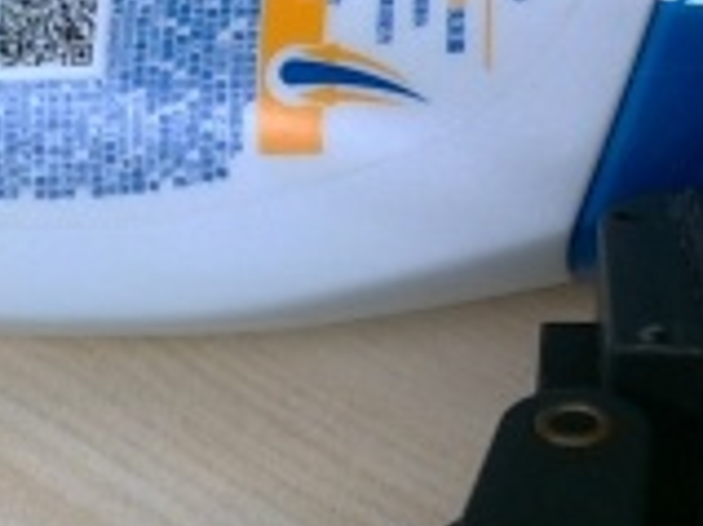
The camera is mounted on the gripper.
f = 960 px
Query: What's the distance from my viewpoint to point (660, 404)? A rough figure will do.
Result: Close to 7 cm.
Query: What's the distance from my viewpoint to point (232, 68)? A rough figure will do.
Result: Close to 11 cm.
Query: What's the distance from my viewpoint to point (457, 28)? A rough figure will do.
Result: Close to 11 cm.
Query: What's the distance from my viewpoint to point (378, 152)? A rough figure will do.
Result: Close to 11 cm.
Query: What's the distance from my viewpoint to point (280, 430)? A rough figure will do.
Result: Close to 13 cm.
Query: What's the distance from my viewpoint to point (33, 99)? A rough figure will do.
Result: Close to 12 cm.
Query: Give the depth of point (245, 386) relative to the camera. A rough figure will do.
Result: Estimated at 14 cm.
Query: Give me the direct distance from point (232, 68) to point (245, 386). A rough figure will do.
Result: My estimate is 5 cm.
